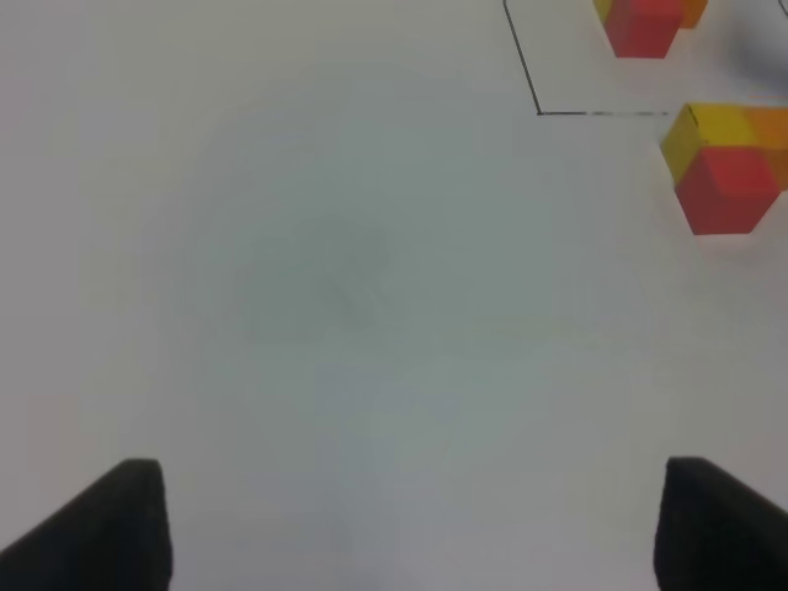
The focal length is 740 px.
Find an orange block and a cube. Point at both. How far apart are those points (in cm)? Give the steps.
Orange block: at (767, 122), depth ≈ 47.7 cm
Cube: at (729, 190), depth ≈ 44.7 cm
Difference across the image ≈ 6.0 cm
Depth difference = 47.7 − 44.7 = 3.0 cm
Distance = √(difference across the image² + depth difference²) = √(6.0² + 3.0²) = 6.7 cm
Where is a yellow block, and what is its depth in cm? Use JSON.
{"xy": [704, 123], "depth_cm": 47.5}
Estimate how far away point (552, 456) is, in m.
0.38
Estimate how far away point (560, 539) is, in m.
0.35
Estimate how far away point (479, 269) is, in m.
0.44
